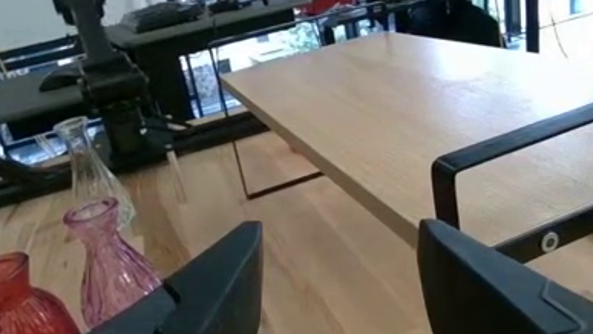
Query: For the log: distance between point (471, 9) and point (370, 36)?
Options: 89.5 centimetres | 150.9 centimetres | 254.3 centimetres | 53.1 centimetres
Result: 254.3 centimetres
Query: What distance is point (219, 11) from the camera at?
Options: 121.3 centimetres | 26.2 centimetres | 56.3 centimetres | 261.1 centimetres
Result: 121.3 centimetres
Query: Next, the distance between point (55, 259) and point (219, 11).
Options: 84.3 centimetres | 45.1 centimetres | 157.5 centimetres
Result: 84.3 centimetres
